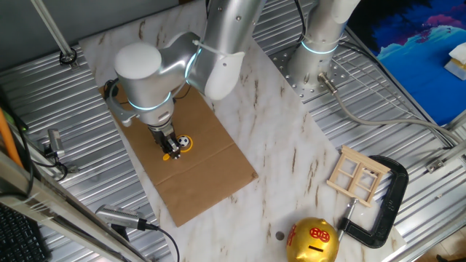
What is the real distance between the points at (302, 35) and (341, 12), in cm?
18.1
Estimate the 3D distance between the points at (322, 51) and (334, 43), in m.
0.044
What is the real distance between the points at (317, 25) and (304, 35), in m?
0.077
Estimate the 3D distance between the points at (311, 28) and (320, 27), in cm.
3.6
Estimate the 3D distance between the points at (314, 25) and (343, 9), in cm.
11.3
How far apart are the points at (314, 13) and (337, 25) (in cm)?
7.5
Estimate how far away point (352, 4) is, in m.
0.916
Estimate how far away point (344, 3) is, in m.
0.883
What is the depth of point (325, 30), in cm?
99.3
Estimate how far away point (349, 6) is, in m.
0.908
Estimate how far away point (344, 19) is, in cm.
96.4
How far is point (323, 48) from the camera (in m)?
1.056
